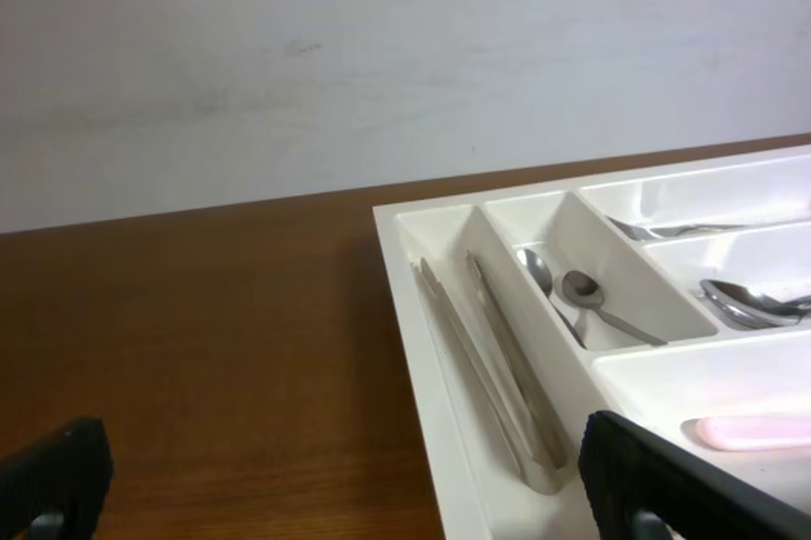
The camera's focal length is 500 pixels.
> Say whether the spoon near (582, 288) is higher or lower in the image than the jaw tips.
higher
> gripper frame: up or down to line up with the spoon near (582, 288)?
down
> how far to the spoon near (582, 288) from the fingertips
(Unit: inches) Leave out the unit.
13.3
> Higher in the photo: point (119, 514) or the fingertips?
the fingertips
